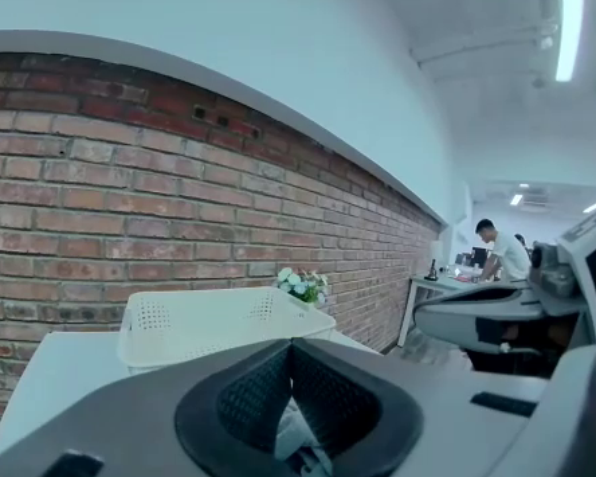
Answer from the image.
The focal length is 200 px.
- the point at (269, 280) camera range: 0.712 m
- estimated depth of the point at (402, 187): 1.192 m
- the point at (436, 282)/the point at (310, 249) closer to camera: the point at (310, 249)
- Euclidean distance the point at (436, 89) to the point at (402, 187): 1.825 m
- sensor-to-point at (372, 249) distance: 1.207 m
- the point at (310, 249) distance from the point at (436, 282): 1.476 m
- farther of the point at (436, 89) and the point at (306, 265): the point at (436, 89)
